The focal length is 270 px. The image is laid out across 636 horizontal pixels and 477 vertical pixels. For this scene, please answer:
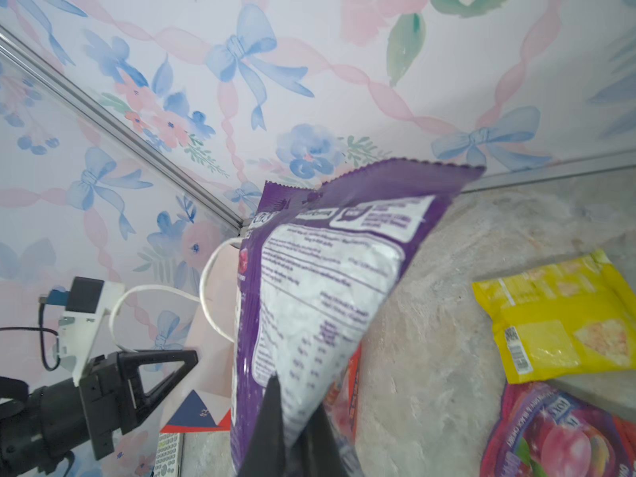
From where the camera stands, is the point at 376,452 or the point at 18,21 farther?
the point at 18,21

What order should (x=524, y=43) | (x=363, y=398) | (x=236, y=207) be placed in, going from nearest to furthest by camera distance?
(x=524, y=43) < (x=363, y=398) < (x=236, y=207)

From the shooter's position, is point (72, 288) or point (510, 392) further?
point (510, 392)

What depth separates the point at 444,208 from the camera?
65 millimetres

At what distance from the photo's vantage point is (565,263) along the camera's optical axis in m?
0.373

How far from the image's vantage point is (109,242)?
1.941ft

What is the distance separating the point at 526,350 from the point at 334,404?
1.187ft

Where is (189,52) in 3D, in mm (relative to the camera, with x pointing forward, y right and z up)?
(437, -220, 296)

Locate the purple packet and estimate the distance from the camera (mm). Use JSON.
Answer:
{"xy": [325, 268], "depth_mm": 73}

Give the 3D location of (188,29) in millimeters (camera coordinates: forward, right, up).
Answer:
(405, -205, 309)

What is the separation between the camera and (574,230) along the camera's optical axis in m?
0.404

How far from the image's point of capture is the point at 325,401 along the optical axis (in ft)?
0.256

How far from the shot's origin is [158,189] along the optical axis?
27.45 inches

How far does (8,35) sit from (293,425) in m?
0.819

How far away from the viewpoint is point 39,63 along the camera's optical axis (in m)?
0.497

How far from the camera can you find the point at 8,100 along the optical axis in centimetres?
46.9

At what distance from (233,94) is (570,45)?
47.8 cm

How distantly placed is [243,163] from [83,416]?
53.5 cm
